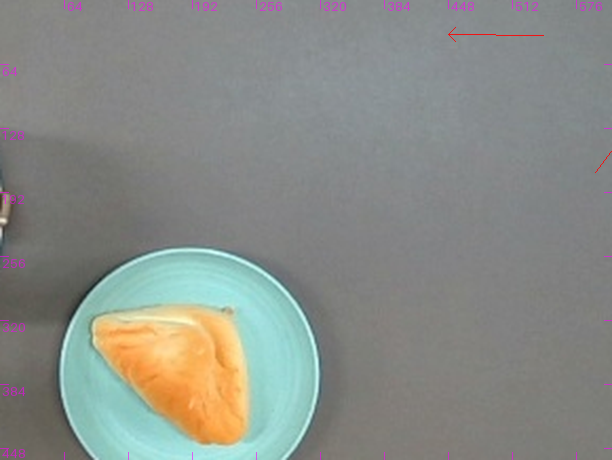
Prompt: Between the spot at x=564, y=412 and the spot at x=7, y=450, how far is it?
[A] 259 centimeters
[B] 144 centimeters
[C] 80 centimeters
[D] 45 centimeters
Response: D

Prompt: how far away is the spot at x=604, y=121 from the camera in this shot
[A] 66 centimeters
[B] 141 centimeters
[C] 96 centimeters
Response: A

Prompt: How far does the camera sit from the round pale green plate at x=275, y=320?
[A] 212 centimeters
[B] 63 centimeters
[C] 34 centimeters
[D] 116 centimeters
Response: B

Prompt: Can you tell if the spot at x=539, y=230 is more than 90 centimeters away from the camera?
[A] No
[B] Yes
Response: A

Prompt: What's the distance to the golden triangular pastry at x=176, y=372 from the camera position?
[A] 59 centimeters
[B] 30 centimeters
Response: A

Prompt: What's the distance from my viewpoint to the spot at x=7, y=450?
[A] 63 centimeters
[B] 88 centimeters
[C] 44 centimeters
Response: A

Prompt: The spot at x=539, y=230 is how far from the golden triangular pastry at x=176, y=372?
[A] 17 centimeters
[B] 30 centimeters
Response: B

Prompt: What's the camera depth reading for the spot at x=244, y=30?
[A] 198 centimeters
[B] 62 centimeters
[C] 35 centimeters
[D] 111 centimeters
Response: B

